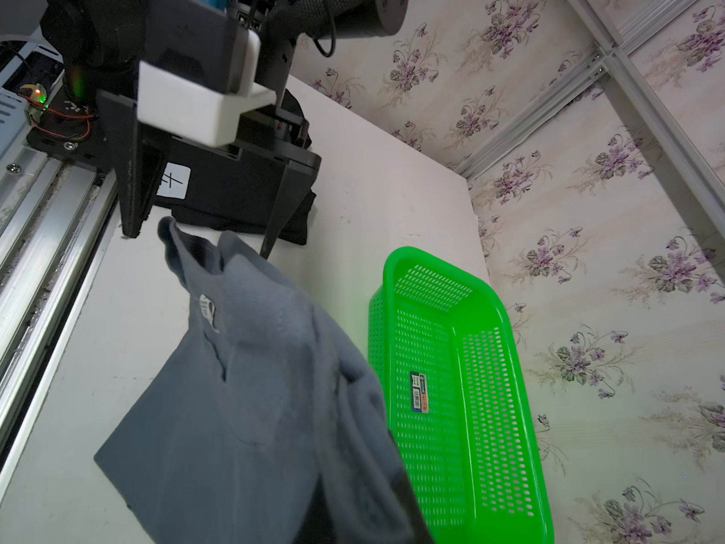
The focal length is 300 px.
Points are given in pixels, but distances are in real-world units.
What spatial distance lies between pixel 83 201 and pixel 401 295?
43.1cm

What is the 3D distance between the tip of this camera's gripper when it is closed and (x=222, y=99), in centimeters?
12.2

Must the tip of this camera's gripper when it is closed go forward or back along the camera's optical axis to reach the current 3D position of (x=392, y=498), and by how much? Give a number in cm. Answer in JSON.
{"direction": "back", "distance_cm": 2.7}

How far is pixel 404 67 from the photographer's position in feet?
2.170

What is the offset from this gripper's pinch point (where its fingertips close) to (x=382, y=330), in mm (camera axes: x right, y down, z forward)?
(28, 23, 314)

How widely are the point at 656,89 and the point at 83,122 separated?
0.911 meters

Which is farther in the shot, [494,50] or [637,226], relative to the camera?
[494,50]

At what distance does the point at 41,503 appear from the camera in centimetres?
23.1

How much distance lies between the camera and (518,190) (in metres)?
0.769

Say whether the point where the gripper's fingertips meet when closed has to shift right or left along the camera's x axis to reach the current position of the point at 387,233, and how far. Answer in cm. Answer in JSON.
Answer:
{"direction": "right", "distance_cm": 4.8}

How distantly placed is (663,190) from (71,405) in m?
0.864

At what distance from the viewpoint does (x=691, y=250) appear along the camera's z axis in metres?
0.496

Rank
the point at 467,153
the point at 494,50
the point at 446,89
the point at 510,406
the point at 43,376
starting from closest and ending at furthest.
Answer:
the point at 43,376 → the point at 510,406 → the point at 494,50 → the point at 446,89 → the point at 467,153

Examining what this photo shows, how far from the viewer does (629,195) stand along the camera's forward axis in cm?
58.1

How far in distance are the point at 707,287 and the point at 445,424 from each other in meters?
0.444

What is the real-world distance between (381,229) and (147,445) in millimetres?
447

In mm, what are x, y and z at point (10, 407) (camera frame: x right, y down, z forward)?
(-285, 102, 241)

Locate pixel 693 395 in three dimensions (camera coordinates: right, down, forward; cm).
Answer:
(49.0, 17.0, 46.2)

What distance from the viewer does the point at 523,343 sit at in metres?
0.669

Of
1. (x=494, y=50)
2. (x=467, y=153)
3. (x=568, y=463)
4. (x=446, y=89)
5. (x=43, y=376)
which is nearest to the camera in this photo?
(x=43, y=376)

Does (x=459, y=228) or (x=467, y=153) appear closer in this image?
(x=459, y=228)

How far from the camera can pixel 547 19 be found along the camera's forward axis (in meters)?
0.596

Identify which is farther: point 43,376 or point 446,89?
point 446,89

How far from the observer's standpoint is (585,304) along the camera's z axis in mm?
598

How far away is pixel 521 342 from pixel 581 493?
25.5 cm

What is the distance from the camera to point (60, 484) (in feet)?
0.790

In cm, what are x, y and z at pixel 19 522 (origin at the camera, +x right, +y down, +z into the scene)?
(-25.6, 17.3, 22.3)
